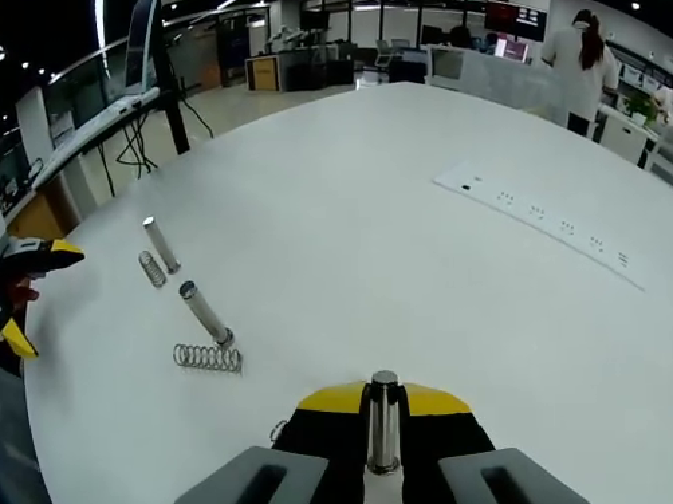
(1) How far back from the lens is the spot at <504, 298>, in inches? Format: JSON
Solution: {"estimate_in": 7.5}
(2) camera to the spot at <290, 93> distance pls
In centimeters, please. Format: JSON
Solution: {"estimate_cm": 426.6}
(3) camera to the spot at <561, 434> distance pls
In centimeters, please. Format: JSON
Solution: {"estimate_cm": 10.7}
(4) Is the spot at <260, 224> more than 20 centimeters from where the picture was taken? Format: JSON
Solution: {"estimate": true}
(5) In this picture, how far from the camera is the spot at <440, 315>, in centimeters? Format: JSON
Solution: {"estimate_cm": 18.9}
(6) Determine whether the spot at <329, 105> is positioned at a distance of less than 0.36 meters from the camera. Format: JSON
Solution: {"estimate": false}
